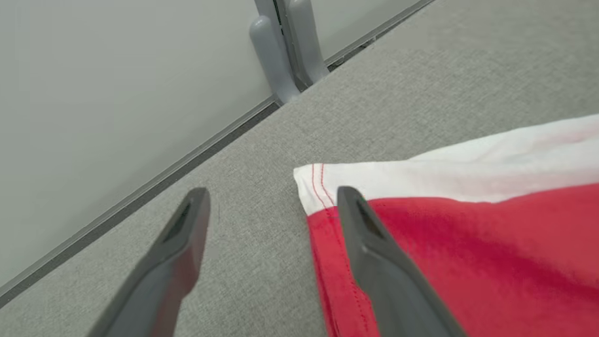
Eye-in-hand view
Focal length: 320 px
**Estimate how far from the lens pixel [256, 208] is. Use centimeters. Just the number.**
20.0

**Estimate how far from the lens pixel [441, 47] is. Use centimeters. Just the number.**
23.7

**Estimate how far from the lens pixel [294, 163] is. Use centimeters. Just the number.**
21.1

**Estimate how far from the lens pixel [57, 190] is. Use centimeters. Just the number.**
46.5

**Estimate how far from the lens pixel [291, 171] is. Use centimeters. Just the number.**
20.9

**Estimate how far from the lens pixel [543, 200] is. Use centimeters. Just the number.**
14.9

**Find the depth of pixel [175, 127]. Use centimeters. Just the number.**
53.3

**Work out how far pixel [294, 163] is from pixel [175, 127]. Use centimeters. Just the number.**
38.9

